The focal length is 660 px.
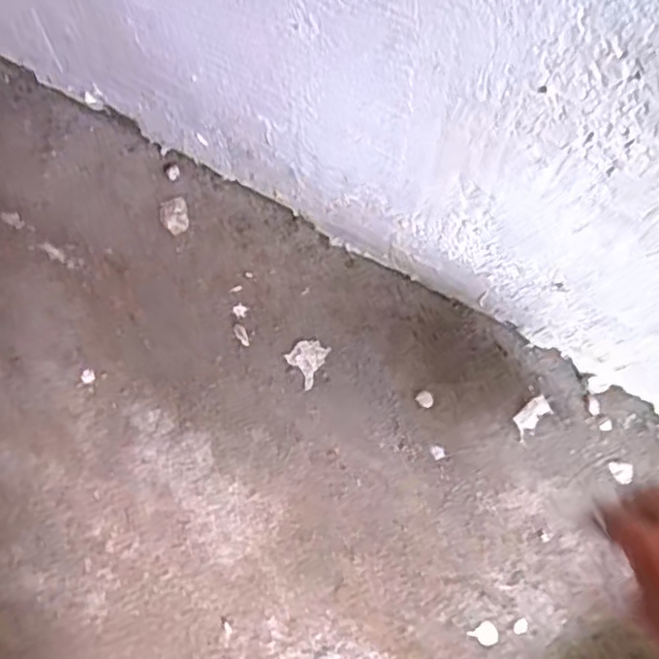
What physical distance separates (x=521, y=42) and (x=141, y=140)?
46.9 centimetres

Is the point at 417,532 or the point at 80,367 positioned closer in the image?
the point at 417,532

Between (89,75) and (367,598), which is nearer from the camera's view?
(367,598)

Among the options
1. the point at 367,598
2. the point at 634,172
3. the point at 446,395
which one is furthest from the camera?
the point at 446,395

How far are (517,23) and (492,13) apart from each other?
1.3 centimetres

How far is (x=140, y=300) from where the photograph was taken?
633 mm

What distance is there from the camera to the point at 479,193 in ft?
1.488

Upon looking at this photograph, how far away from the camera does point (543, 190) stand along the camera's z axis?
41.3 cm

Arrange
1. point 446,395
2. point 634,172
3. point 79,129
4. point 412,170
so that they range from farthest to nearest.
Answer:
1. point 79,129
2. point 446,395
3. point 412,170
4. point 634,172

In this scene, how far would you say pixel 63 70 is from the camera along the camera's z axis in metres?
0.661

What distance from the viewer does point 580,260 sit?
459 millimetres

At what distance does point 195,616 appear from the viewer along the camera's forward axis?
1.750 feet

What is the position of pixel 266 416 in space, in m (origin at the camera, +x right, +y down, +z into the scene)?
(-0.056, 0.077, 0.587)

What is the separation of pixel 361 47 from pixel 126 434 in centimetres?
38.2

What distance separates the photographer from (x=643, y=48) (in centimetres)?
29.4

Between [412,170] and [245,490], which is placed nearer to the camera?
[412,170]

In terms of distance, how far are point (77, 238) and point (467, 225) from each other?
15.26 inches

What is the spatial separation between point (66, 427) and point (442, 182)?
1.273 feet

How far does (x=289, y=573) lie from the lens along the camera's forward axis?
0.542 m

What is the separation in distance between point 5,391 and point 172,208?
0.232 metres

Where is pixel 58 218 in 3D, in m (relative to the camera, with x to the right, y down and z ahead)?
(-0.273, -0.112, 0.666)

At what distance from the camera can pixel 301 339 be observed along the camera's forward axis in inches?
24.02

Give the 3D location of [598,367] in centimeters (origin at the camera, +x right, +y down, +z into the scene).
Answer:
(23.1, 3.3, 56.8)
